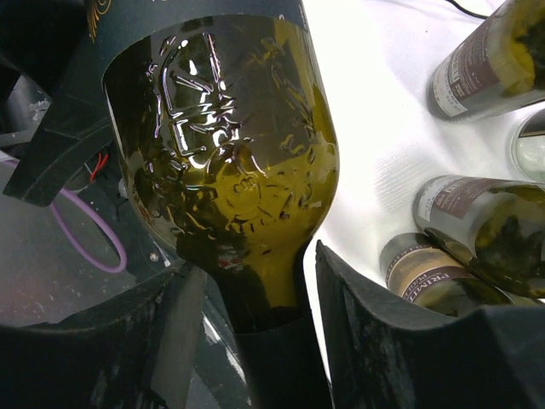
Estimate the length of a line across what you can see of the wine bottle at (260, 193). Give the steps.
Physical span ≈ 6.6 cm
Edges: (142, 220), (337, 176)
Span in pixels = √((337 - 142)² + (220 - 176)²) = 200 px
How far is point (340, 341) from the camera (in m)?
0.091
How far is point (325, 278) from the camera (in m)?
0.113
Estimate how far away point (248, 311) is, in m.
0.112
